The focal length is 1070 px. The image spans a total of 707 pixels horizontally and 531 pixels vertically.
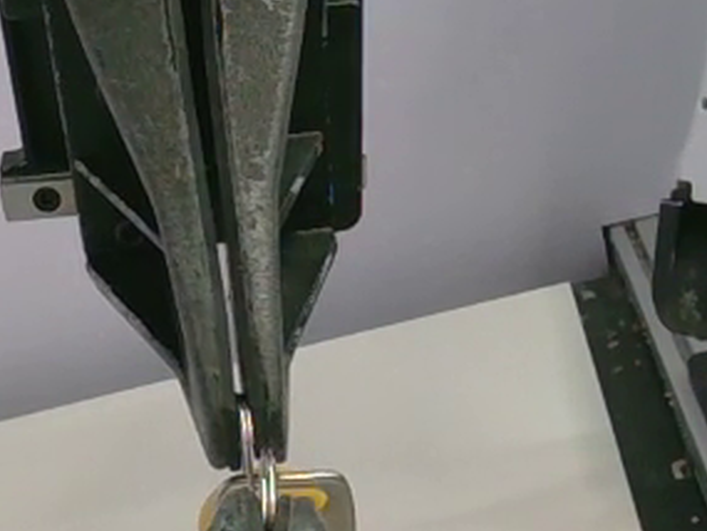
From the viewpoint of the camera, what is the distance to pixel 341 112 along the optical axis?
22.5 cm

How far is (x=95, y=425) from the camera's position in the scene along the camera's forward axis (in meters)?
0.813

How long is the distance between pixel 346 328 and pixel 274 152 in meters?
0.709

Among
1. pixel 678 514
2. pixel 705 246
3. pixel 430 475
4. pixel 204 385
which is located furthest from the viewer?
pixel 430 475

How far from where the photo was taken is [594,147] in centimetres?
81.8

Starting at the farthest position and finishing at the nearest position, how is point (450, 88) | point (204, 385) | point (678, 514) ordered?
point (450, 88), point (678, 514), point (204, 385)

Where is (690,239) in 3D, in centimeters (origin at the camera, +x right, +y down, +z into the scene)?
(15.0, -1.0, 49.4)

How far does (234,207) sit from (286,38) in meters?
0.031

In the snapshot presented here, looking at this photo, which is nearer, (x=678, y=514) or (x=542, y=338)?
(x=678, y=514)

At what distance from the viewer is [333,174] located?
0.753ft

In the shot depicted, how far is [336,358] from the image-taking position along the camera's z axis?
2.605ft

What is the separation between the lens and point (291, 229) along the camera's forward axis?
22.5 centimetres

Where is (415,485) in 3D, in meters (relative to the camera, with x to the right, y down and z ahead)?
(0.036, 0.130, 0.627)

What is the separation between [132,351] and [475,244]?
0.299 m

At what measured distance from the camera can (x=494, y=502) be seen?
593 mm

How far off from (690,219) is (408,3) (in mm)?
347

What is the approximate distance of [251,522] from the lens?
12.9cm

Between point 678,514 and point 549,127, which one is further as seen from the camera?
point 549,127

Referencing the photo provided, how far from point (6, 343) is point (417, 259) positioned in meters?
0.356

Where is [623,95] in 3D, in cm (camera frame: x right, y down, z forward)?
(19.2, -11.9, 80.3)

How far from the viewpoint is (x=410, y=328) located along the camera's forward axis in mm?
802

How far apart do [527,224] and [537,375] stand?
17.9 centimetres
